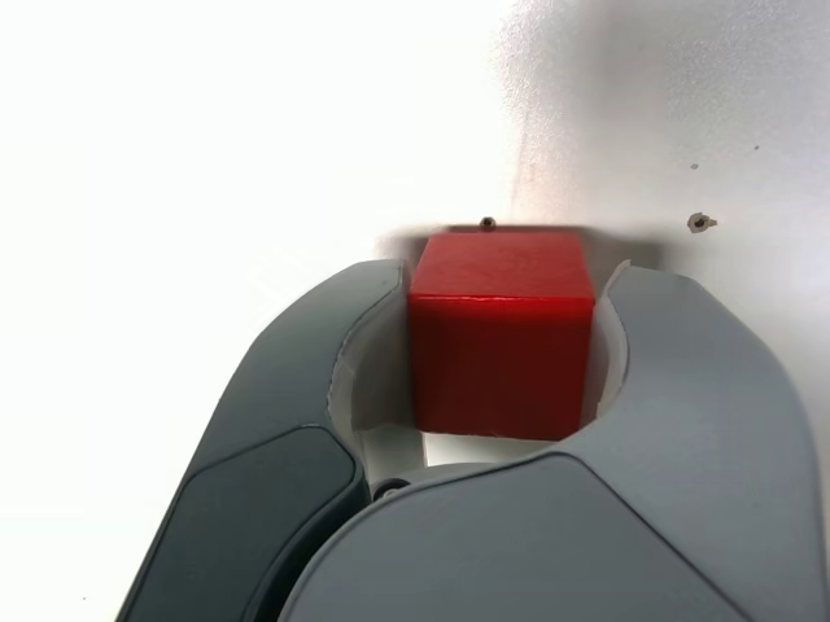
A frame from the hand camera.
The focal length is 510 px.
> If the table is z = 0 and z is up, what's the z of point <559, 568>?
It's 11.0 cm up.
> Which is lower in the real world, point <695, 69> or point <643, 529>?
It's point <695, 69>.
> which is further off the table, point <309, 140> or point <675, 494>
Point <675, 494> is higher.
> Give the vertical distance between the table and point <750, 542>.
Its height is 10.4 cm.
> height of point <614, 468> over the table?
It's 9.7 cm up.
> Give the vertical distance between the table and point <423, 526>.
It's 10.7 cm up.
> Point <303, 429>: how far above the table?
Its height is 9.2 cm.
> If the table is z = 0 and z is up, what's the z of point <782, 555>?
Its height is 10.5 cm.
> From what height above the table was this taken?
The camera is at 14.5 cm.
